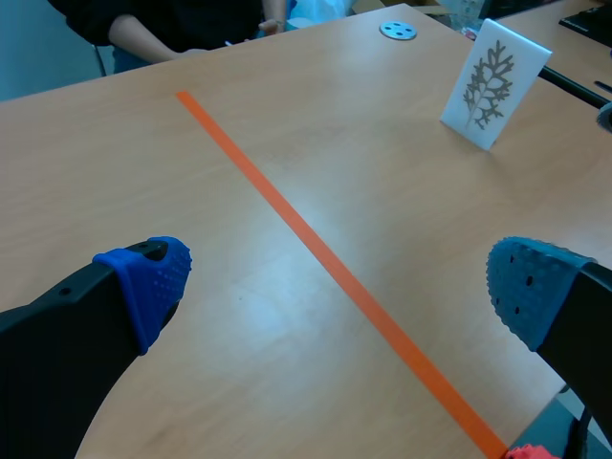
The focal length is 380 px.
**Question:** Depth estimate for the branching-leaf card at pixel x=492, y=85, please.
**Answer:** Depth: 49.6 cm.

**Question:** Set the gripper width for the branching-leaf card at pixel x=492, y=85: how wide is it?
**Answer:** 9.0 cm

